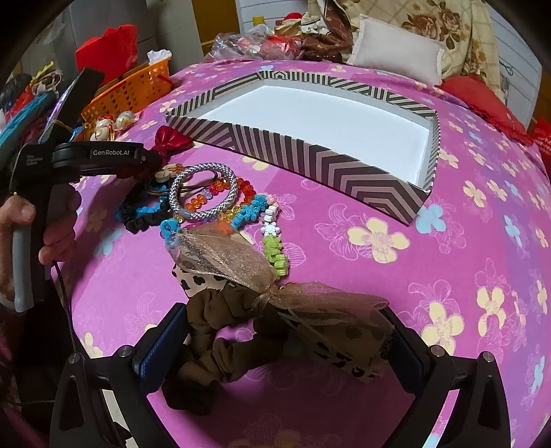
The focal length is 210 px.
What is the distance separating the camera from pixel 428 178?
0.418ft

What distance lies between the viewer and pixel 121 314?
4.91 inches

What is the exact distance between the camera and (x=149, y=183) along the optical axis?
18.2 cm

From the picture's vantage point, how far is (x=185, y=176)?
168 mm

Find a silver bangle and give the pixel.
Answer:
[203, 193]

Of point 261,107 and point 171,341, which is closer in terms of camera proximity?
point 171,341

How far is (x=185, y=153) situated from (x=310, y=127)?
0.508 feet

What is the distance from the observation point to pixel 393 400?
0.273 feet

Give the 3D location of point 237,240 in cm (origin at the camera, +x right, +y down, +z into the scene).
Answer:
(-2.2, -0.2, 11.7)

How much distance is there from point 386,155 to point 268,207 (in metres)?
0.145

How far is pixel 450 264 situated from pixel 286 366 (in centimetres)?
13.9

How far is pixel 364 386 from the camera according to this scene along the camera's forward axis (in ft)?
0.300

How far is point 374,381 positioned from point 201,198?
18.4cm

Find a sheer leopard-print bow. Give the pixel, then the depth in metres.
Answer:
(310, 310), 0.089 metres

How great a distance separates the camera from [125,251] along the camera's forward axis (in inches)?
6.14

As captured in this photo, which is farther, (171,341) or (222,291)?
(222,291)

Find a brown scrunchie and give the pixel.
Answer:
[220, 331]

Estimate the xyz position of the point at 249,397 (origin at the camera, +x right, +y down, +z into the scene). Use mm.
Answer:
(-15, 84, 95)

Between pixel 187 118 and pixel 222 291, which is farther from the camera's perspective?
pixel 187 118

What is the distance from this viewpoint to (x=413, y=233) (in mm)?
140
